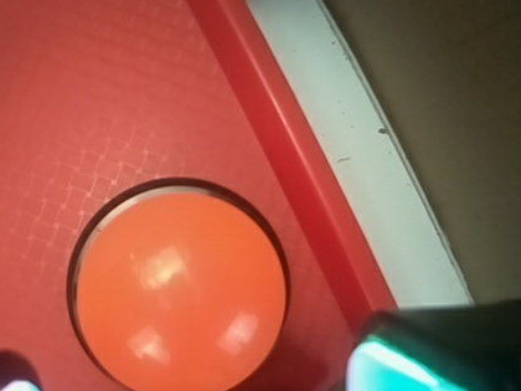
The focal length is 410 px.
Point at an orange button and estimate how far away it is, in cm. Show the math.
Location: (179, 296)
Opposite edges: (68, 290), (289, 290)
Size in pixels = 289 - 68 = 221 px
Actual size ≈ 7.6 cm
Depth = focal length × actual size / size in pixels = 410 × 7.6 / 221 = 14.1 cm
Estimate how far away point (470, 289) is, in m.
0.183
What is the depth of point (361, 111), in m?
0.187
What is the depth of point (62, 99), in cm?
17.3
